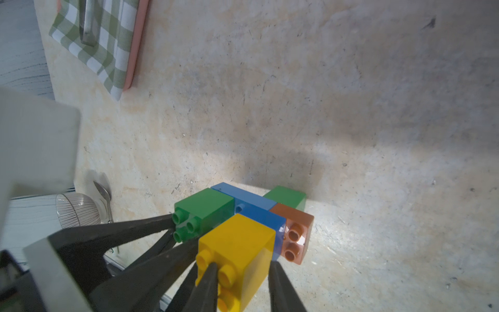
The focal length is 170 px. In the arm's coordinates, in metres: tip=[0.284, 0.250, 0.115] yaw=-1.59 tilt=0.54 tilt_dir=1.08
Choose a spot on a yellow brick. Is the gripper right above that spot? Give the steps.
Yellow brick: pixel (237, 240)
Going straight down, the gripper lands at: (247, 265)
Offset right in the image ≈ -0.006 m
Offset up in the image ≈ 0.012 m
Image right, in the arm's axes = (cos(yaw), sin(yaw)) = (cos(-1.59), sin(-1.59)) = (-0.019, -1.000)
Image up, in the arm's axes = (-sin(yaw), cos(yaw)) = (1.000, -0.019)
Move = offset right * image right + offset up * image up = -0.006 * (-0.019, -1.000) + 0.012 * (1.000, -0.019) = (0.012, 0.006) m
Target = tip + move = (0.284, 0.250) + (0.012, 0.006) = (0.296, 0.256) m
Distance to move = sqrt(0.012^2 + 0.006^2) = 0.013 m
Lined up (within 0.02 m)? 0.013 < 0.02, so yes
